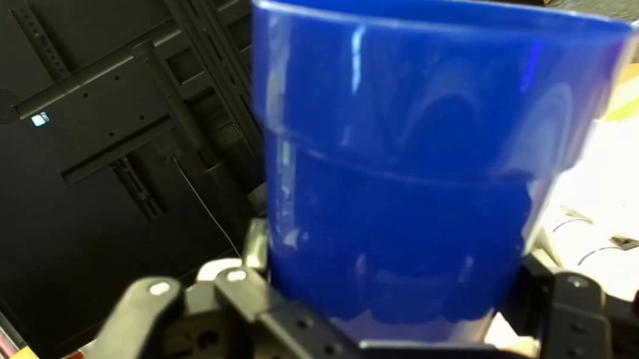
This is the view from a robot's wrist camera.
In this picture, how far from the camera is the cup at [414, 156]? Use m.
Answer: I'd say 0.09 m.
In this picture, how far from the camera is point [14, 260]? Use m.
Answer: I'd say 1.00 m.
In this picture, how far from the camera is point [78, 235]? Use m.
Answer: I'd say 1.01 m.
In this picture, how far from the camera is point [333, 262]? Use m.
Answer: I'd say 0.11 m.
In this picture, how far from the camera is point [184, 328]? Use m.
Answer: I'd say 0.11 m.
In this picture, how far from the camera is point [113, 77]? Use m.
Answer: I'd say 0.92 m.
